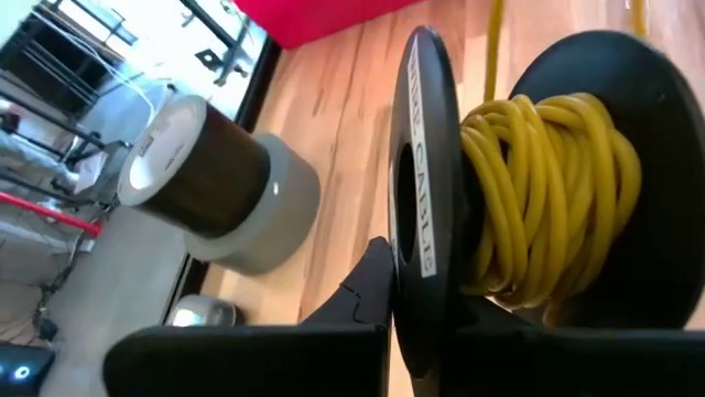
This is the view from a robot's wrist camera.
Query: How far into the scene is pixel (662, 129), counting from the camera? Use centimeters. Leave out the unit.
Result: 7.6
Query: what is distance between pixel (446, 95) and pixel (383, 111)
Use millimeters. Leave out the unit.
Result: 306
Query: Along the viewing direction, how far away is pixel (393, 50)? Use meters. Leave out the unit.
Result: 0.396
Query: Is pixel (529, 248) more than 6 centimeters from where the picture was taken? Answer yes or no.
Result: Yes.
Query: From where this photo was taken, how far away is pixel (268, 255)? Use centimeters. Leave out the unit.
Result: 31.9
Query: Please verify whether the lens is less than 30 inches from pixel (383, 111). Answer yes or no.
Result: Yes.
